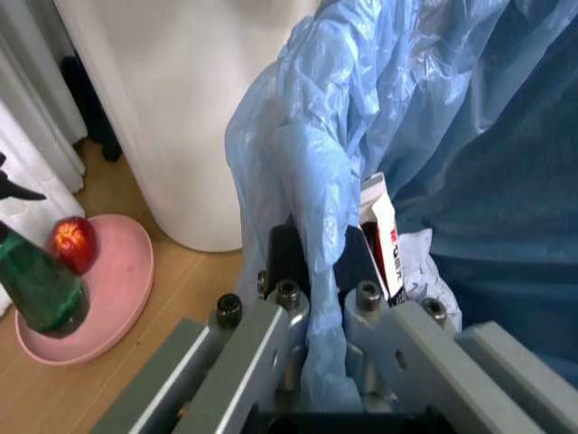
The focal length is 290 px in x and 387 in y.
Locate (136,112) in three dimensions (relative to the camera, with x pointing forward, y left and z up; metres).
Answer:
(0.374, 0.193, 0.102)

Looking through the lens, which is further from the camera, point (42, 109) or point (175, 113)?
point (42, 109)

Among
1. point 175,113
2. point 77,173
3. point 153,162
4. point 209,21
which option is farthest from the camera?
point 77,173

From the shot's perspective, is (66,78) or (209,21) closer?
(209,21)

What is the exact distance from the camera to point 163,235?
57.0 cm

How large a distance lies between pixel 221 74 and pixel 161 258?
12.62 inches

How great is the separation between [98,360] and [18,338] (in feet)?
0.367

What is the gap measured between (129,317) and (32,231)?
0.189 metres

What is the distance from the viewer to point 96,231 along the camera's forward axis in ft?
1.769

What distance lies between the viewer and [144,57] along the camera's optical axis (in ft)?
1.051

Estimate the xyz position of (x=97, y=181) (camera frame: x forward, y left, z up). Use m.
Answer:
(0.638, 0.416, 0.061)

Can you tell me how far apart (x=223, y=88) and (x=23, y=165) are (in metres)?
0.346

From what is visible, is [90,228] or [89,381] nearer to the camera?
[89,381]

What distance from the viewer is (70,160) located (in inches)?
23.47

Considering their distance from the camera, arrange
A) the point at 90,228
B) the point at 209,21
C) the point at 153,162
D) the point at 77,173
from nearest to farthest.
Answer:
the point at 209,21 → the point at 153,162 → the point at 90,228 → the point at 77,173

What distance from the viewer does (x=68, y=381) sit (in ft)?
1.459

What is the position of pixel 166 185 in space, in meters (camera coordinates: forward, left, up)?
(0.453, 0.186, 0.038)

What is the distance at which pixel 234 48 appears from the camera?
0.324 meters

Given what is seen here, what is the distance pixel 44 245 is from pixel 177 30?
390 mm

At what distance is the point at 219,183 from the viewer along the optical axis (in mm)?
439

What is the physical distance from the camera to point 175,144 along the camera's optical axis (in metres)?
0.391

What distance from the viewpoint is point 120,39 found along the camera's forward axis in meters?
0.312

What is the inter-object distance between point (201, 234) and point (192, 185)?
9.5cm
